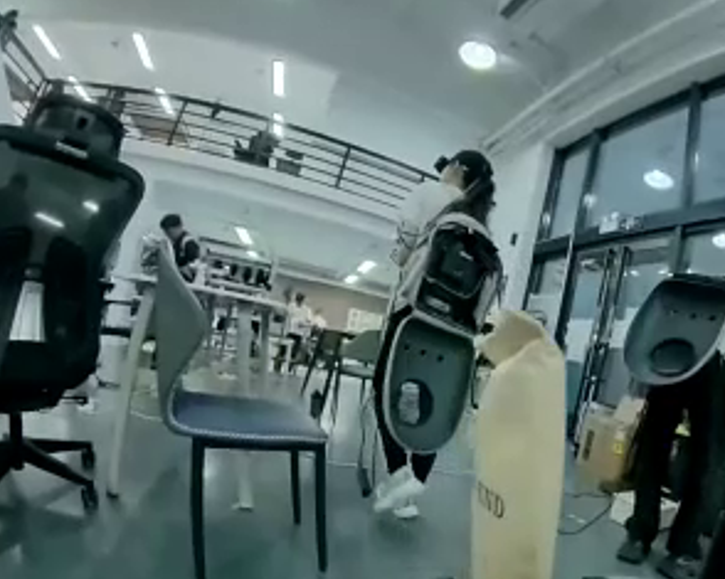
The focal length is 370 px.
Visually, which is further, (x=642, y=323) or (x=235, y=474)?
(x=235, y=474)

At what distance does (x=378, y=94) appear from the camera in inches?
244.05

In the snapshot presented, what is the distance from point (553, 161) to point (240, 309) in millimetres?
5593

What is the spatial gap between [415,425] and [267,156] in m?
5.55

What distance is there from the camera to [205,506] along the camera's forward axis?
4.030 feet

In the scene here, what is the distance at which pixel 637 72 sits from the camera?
3.59m

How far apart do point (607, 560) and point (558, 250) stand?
438.9 centimetres

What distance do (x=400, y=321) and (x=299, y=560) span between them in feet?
2.65

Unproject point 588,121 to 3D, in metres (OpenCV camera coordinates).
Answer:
(2.778, -2.469, 4.474)

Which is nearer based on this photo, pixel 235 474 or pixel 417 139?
pixel 235 474

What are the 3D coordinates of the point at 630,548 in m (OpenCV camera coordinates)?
(0.964, 0.964, 0.919)

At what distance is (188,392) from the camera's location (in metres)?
1.08

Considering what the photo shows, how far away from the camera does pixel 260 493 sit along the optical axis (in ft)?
4.57

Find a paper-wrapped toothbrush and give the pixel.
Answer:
[511, 521]

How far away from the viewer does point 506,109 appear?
233.35 inches

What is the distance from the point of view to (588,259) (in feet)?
13.49

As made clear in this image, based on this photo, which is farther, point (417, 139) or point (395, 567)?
point (417, 139)

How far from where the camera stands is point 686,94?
3.19 metres
